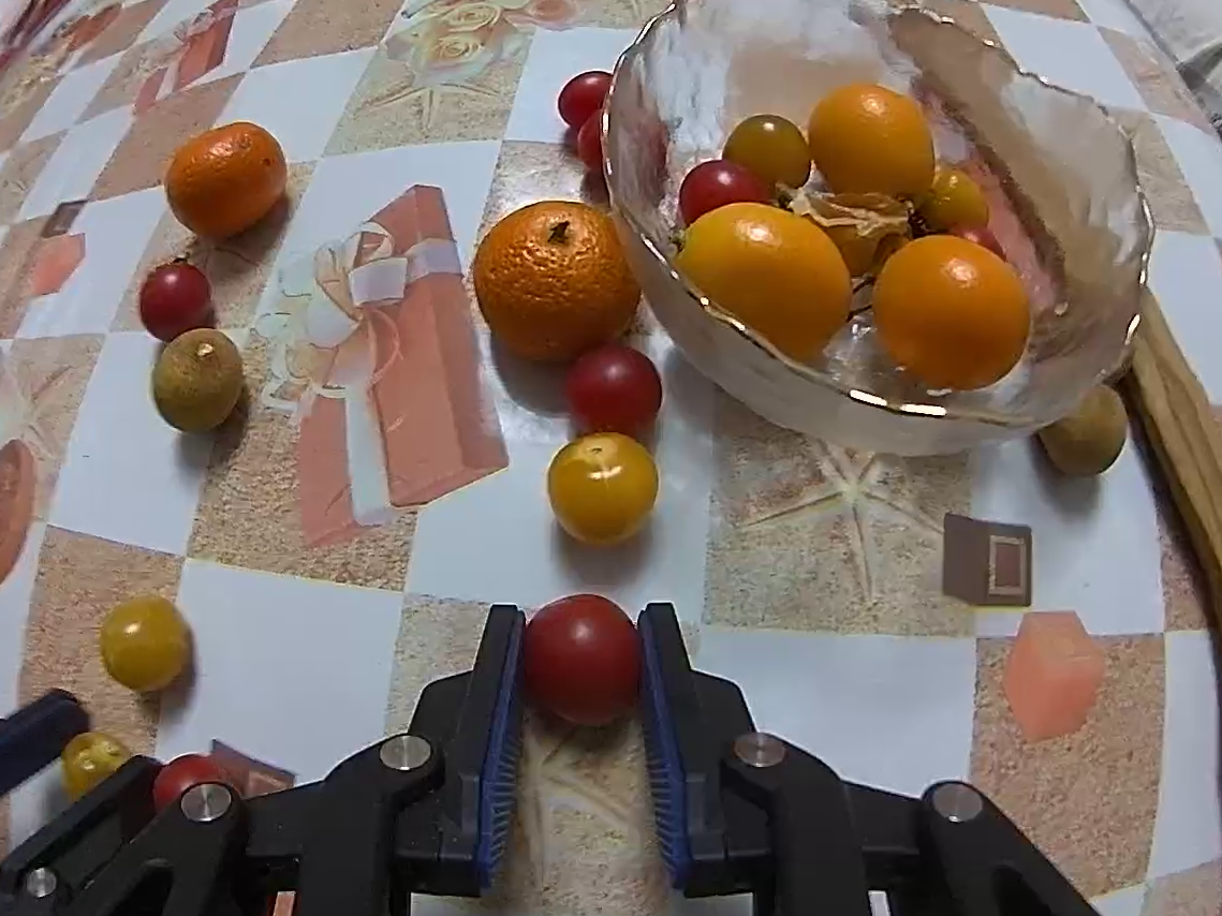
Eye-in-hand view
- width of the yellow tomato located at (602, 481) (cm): 2.1
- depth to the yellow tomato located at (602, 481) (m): 0.122
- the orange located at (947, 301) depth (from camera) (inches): 4.5
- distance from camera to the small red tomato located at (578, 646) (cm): 11.0
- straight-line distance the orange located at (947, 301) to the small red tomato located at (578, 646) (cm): 9.7
